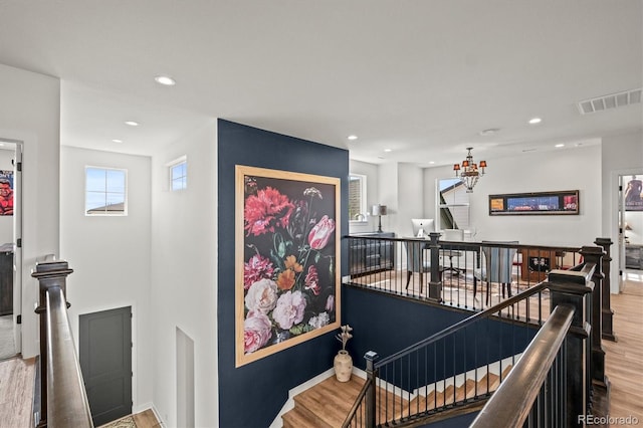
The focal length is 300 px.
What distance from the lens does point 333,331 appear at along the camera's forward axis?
5.36 m

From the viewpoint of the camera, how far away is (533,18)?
6.35 ft

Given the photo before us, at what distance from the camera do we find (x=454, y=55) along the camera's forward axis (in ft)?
7.79

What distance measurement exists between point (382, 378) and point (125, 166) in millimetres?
6059

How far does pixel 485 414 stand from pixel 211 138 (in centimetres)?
401

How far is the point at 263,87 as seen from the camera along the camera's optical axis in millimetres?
2938

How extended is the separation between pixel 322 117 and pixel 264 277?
7.73ft

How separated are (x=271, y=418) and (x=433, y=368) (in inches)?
97.1

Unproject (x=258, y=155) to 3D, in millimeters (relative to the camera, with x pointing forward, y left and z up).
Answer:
(4316, 894, 837)

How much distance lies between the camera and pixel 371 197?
8000 millimetres

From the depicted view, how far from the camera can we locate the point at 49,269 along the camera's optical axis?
1.81 meters

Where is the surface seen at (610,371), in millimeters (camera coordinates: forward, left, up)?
(2826, -2692, -1465)

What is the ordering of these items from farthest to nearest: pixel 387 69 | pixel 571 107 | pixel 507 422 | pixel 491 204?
pixel 491 204, pixel 571 107, pixel 387 69, pixel 507 422

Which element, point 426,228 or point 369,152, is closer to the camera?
point 369,152

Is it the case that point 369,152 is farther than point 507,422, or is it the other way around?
point 369,152

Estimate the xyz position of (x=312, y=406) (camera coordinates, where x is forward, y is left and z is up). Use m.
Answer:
(4.44, 0.13, -2.82)

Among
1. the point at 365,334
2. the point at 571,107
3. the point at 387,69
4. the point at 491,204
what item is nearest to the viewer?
the point at 387,69

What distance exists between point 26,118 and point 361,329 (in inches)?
199

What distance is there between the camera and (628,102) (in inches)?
131

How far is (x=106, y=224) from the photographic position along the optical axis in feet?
18.2

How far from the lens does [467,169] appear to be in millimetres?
5438

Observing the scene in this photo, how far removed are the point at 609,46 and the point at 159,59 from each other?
344cm

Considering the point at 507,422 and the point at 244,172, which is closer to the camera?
the point at 507,422
